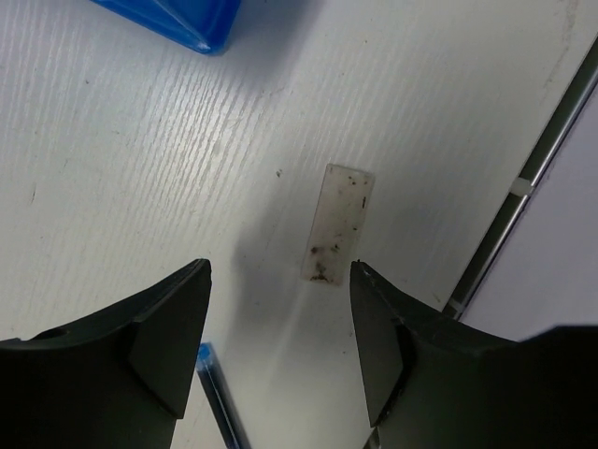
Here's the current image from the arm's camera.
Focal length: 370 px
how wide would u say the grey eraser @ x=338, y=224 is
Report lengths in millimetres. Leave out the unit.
23
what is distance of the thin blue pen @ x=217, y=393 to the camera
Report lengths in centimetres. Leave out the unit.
19.4
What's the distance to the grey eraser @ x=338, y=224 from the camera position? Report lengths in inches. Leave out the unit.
6.7
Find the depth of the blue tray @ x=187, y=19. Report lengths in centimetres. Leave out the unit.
12.1
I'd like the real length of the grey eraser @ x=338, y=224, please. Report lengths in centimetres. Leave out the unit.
5.6
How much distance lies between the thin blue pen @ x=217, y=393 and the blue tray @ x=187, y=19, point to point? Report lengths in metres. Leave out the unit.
0.174
